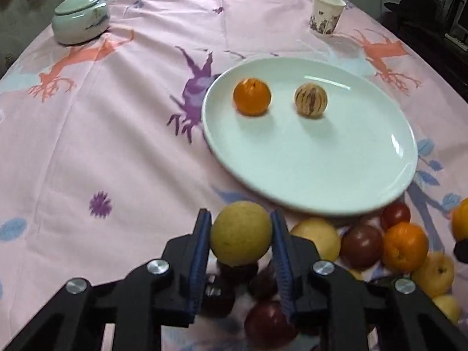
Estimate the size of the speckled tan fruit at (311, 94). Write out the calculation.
Real span ≈ 4.3 cm
Opposite edges: (311, 82), (311, 118)
Span in pixels = 118 - 82 = 36 px
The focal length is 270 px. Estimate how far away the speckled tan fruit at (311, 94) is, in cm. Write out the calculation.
Distance = focal length × real span / span in pixels = 270 × 4.3 / 36 = 32.2 cm
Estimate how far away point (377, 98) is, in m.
0.342
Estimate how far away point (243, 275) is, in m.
0.183
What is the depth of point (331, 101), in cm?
35.7
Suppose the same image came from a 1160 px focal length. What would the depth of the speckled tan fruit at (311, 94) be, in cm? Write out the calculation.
Distance = focal length × real span / span in pixels = 1160 × 4.3 / 36 = 138.6 cm
